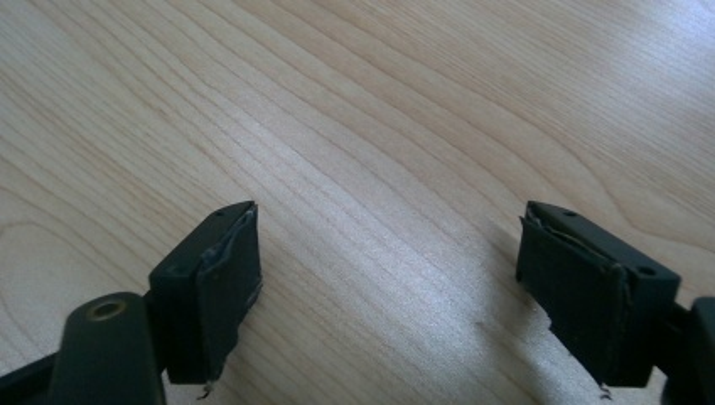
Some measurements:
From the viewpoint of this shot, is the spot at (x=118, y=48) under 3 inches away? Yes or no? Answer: no
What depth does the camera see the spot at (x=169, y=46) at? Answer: around 5.6 inches
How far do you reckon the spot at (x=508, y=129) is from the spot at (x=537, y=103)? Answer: around 0.6 inches
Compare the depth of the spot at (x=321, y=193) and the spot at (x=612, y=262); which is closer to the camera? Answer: the spot at (x=612, y=262)
